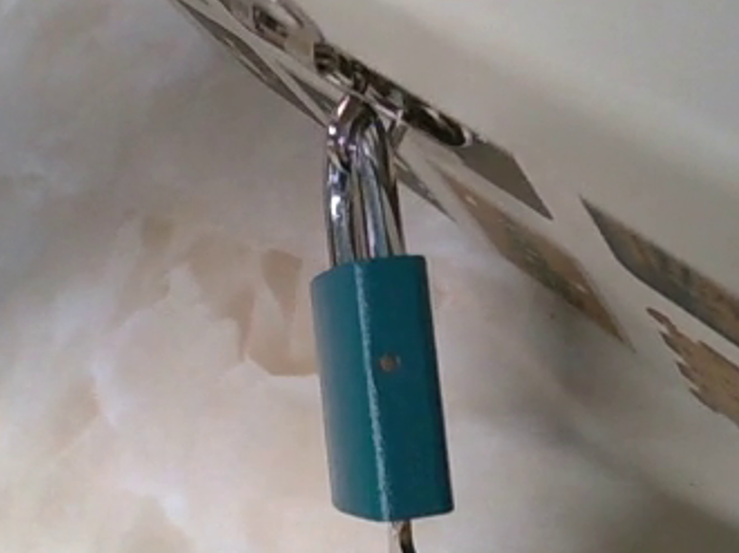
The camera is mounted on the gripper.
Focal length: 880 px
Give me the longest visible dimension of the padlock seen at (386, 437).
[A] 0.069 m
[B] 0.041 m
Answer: [B]
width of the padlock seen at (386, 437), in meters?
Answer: 0.011 m
